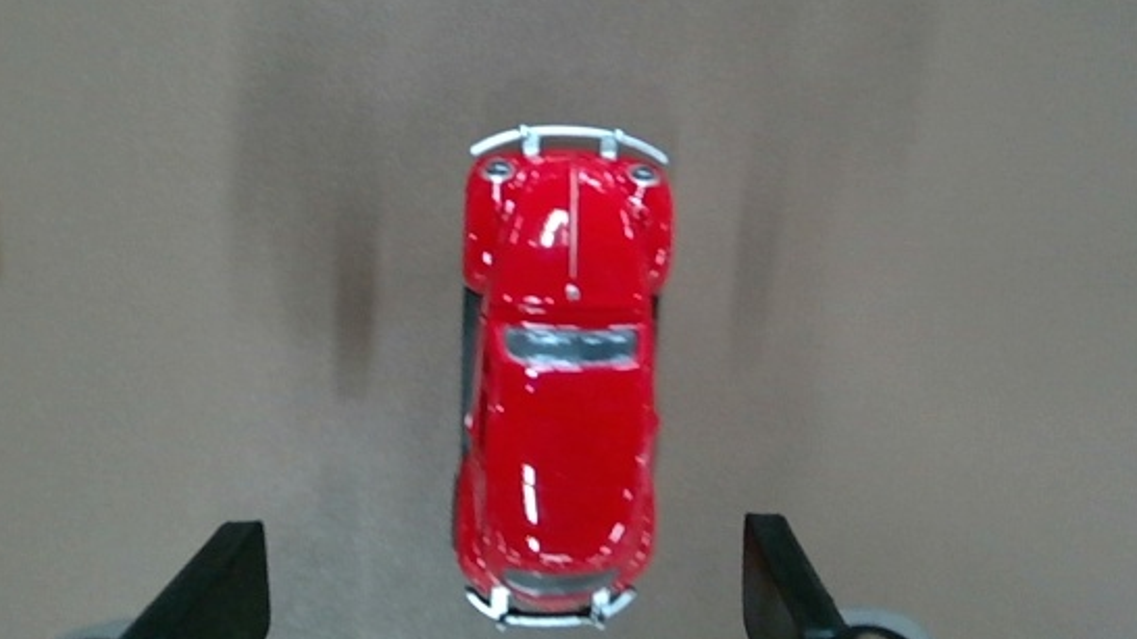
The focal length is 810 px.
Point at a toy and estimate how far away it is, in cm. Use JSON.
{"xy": [569, 225], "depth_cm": 16.4}
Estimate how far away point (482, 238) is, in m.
0.169
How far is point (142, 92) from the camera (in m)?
0.175
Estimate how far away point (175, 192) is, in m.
0.179
